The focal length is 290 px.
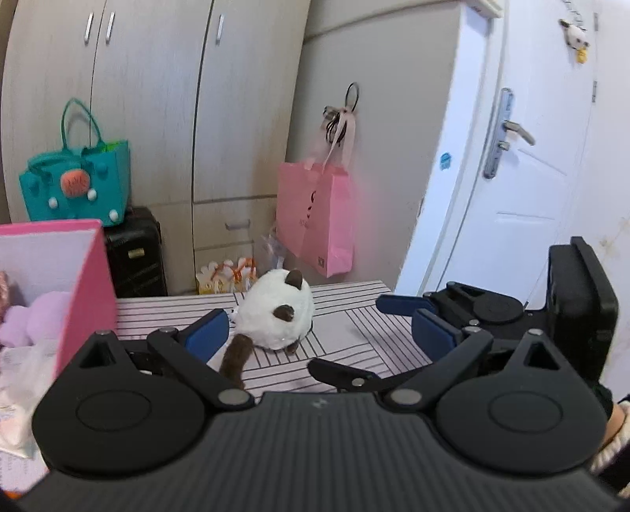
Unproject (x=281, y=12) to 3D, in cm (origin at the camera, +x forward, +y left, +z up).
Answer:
(77.1, 12.6, 78.9)

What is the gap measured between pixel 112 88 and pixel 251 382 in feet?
2.897

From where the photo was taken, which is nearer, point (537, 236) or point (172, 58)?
point (172, 58)

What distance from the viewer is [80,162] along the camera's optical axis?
52.2 centimetres

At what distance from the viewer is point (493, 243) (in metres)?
0.730

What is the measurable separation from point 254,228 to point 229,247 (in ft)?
0.413

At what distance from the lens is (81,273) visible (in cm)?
15.9

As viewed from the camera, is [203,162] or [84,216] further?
[203,162]

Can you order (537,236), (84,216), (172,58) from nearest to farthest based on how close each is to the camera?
(84,216) < (172,58) < (537,236)

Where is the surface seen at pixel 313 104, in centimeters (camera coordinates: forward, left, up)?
(91.7, 1.7, 46.4)

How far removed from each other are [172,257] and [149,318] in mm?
800

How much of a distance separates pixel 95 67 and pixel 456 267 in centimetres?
116.8

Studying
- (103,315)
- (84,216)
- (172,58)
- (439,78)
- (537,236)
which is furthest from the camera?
(537,236)

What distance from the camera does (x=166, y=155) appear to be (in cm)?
82.2

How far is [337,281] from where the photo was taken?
2.772 feet

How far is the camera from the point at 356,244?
75.8 centimetres

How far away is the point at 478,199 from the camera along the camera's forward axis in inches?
24.19

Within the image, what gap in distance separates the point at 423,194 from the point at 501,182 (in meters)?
0.269

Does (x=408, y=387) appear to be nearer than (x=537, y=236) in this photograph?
Yes

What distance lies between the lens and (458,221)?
2.031ft

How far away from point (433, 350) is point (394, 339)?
22.8 cm

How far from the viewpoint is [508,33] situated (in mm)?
424

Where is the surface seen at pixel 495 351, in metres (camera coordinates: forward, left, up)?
(0.083, -0.061, -0.037)
